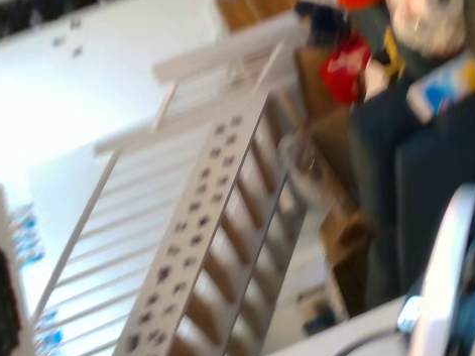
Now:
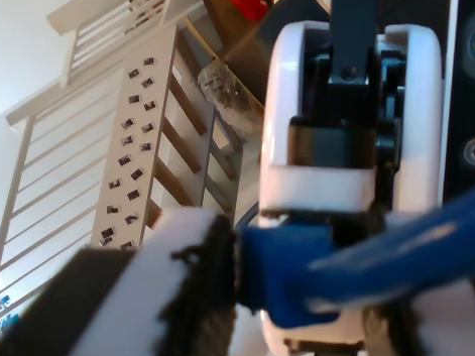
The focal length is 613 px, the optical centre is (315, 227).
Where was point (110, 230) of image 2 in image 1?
[166, 272]
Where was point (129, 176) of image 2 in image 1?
[195, 224]
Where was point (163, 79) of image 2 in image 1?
[246, 138]
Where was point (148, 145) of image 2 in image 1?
[219, 196]
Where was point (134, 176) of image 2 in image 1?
[200, 225]
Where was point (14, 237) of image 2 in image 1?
[76, 261]
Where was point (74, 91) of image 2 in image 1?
[161, 137]
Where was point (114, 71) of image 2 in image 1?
[202, 125]
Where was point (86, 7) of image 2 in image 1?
[189, 61]
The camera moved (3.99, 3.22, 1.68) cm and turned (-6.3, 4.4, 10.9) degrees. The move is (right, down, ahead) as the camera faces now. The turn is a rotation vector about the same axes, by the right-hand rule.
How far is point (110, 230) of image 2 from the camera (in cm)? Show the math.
In image 1: (166, 272)
Lens distortion: small
With the camera's turn undone = (166, 272) rotated by (6.3, -4.4, -10.9) degrees = (121, 237)
Disparity in x = 121 - 110 = 11 px
Pixels from centre = 121 - 315 = -194 px
Depth = (focal length · move right - pixels from centre · move ahead) / disparity = (613 · 3.99 - (-194) · 1.68) / 11 = (2445.87 - (-325.92)) / 11 = 2771.79 / 11 = 252.0 cm
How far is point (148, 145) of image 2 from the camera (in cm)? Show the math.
In image 1: (219, 196)
Lens distortion: small
With the camera's turn undone = (219, 196) rotated by (6.3, -4.4, -10.9) degrees = (158, 151)
Disparity in x = 158 - 148 = 10 px
Pixels from centre = 158 - 315 = -157 px
Depth = (focal length · move right - pixels from centre · move ahead) / disparity = (613 · 3.99 - (-157) · 1.68) / 10 = (2445.87 - (-263.76)) / 10 = 2709.63 / 10 = 271.0 cm
